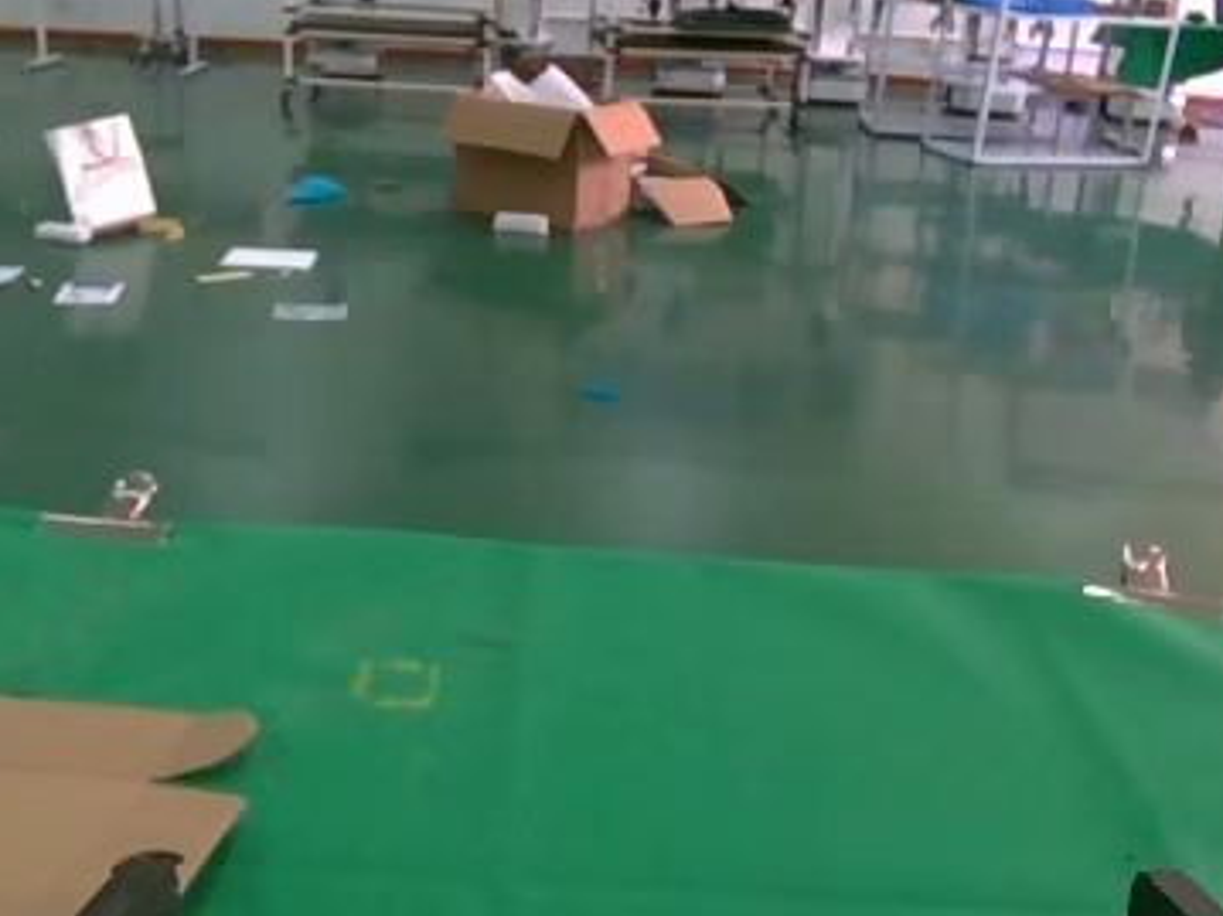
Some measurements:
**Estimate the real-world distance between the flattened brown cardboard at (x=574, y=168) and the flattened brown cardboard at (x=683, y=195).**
49.7 cm

